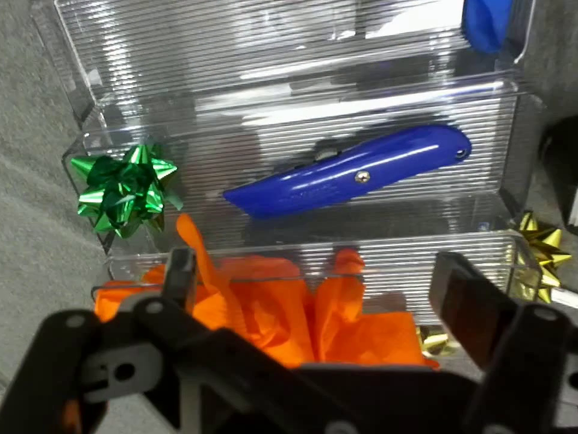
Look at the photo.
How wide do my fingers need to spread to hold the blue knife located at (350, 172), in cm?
2.7 cm.
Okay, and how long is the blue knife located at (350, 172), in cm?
13.0 cm.
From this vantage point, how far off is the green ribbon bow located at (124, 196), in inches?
10.6 in.
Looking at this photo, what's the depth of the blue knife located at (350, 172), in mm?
248 mm.
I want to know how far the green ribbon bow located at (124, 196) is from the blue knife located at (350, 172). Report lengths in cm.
13.4 cm.
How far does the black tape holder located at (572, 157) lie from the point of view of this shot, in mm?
245 mm.
